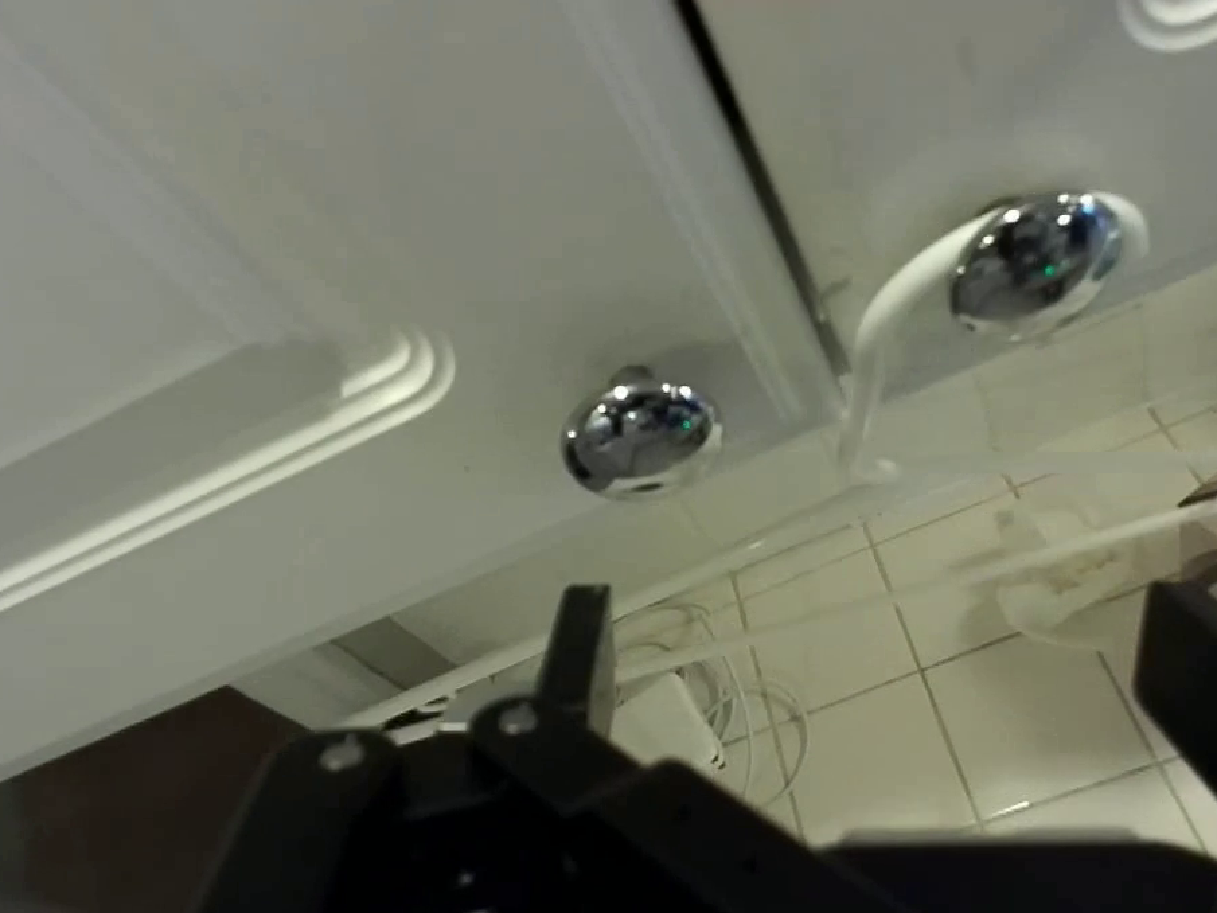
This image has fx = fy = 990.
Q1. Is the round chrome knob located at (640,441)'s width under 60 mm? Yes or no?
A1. Yes.

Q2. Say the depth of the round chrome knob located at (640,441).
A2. I'd say 18.8 cm.

